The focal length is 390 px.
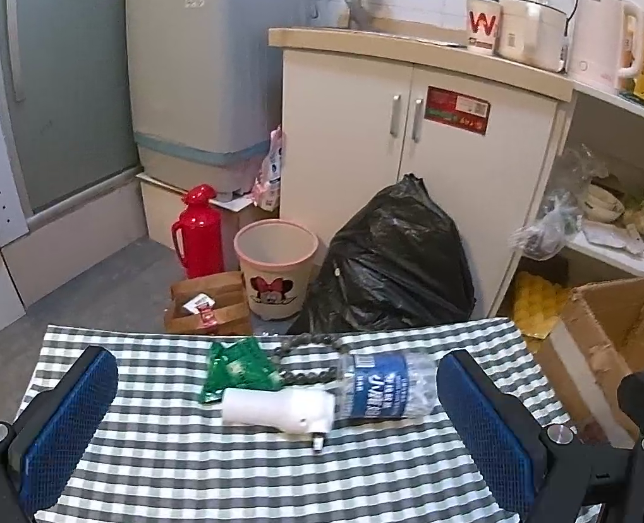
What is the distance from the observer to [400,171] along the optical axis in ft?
3.017

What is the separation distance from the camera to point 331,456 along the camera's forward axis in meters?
0.312

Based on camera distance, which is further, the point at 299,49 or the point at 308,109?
the point at 308,109

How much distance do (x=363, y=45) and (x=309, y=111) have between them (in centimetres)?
23.8

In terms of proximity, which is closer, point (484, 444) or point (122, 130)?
point (484, 444)

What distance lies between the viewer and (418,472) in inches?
11.86

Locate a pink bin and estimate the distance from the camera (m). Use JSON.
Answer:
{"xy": [276, 269], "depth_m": 1.008}

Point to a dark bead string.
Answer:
(308, 354)

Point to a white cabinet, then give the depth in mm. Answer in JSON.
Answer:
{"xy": [418, 149], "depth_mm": 869}

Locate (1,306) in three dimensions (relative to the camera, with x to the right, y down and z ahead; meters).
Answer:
(-1.001, 0.159, 0.920)

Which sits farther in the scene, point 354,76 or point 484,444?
point 354,76

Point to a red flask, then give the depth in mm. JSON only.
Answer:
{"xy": [197, 231], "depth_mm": 1029}

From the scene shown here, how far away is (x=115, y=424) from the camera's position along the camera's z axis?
304 mm

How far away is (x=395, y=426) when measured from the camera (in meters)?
0.345

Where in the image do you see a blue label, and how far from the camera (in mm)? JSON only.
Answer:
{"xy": [383, 386], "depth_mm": 323}

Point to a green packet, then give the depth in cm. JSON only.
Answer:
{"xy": [238, 367], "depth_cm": 35.5}

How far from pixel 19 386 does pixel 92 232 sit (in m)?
0.613

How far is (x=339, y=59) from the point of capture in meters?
0.843

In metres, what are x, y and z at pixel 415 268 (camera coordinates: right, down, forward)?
(0.212, 0.016, 0.866)

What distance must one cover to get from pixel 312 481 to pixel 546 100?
791 mm

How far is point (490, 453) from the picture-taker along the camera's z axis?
8.0cm

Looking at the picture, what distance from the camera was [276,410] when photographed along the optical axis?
12.45 inches

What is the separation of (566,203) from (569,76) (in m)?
0.304
